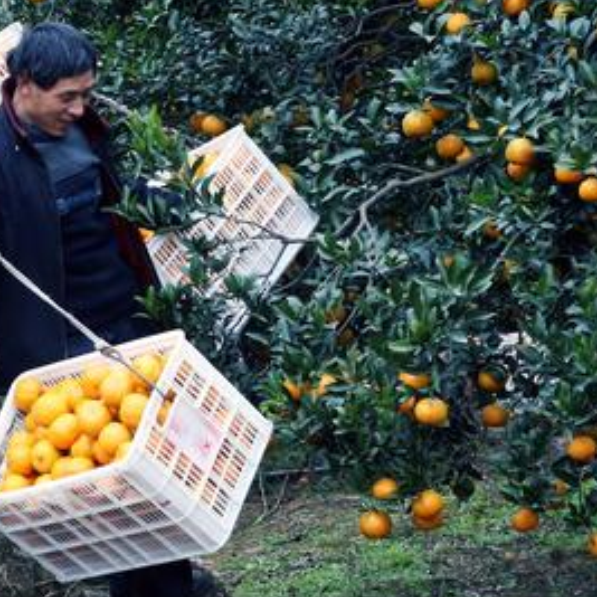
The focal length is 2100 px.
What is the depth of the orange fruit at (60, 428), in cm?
493.4
